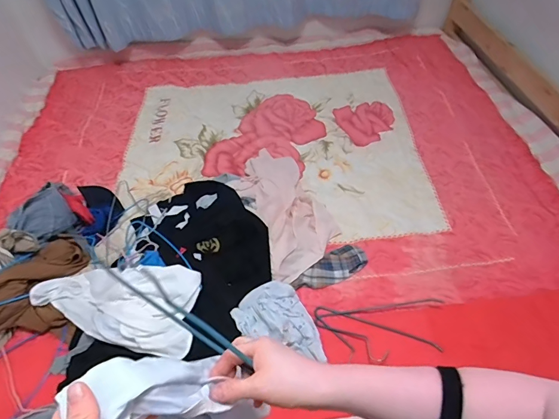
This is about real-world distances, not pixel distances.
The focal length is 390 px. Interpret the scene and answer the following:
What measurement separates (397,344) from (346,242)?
0.34 metres

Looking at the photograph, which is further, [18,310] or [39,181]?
[39,181]

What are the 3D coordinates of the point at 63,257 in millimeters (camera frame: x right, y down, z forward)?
(-626, 139, 1126)

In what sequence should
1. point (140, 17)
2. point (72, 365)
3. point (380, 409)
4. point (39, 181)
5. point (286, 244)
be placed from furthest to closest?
point (140, 17) > point (39, 181) > point (286, 244) > point (72, 365) > point (380, 409)

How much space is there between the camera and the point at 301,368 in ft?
1.28

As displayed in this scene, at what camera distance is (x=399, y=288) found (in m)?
1.12

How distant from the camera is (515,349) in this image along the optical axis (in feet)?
3.23

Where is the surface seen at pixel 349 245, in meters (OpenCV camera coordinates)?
(0.219, 0.114, 1.201)

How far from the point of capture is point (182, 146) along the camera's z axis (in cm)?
152.9

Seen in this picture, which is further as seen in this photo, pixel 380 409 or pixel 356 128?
pixel 356 128

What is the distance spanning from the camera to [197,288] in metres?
0.96

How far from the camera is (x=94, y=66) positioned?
6.134ft

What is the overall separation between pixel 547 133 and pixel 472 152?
0.33 m

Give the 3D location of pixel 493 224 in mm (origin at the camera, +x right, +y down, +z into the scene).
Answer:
(692, 49, 1238)

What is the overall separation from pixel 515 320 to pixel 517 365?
0.12 meters

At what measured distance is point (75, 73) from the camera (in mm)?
1803

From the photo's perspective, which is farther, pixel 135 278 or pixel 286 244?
pixel 286 244

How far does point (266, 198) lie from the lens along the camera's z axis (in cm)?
122.0

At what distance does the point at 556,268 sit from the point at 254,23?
1.53 meters

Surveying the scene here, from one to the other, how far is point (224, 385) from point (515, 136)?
4.790 feet

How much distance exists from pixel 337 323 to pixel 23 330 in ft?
2.76

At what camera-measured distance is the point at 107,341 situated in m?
0.94

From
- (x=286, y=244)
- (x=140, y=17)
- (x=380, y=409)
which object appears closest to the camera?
(x=380, y=409)
